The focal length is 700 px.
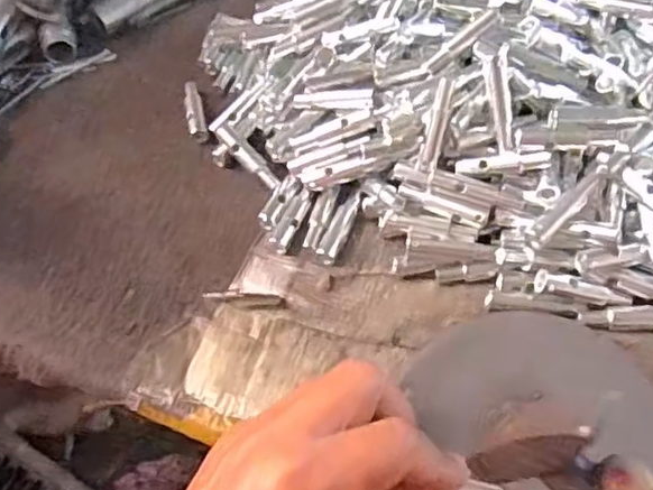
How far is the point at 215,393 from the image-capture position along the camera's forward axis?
351 millimetres

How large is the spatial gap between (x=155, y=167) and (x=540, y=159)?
0.789ft

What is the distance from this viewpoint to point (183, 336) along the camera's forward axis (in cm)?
37.3

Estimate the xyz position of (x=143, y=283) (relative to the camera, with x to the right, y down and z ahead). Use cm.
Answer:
(-10.0, 2.0, 39.8)

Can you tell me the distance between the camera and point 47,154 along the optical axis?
474mm

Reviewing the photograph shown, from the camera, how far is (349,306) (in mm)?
375

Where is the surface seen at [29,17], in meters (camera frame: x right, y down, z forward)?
(-0.217, -0.170, 0.527)

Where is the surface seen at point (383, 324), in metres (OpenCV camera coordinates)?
(0.030, 0.040, 0.365)

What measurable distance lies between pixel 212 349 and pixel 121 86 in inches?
9.21

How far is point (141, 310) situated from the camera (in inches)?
15.26

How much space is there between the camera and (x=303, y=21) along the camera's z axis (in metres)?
0.450

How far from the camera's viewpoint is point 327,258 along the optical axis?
1.282 ft

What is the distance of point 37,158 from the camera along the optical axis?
47.0 centimetres

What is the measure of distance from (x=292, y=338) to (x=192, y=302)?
6.2cm

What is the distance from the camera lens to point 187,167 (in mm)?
449
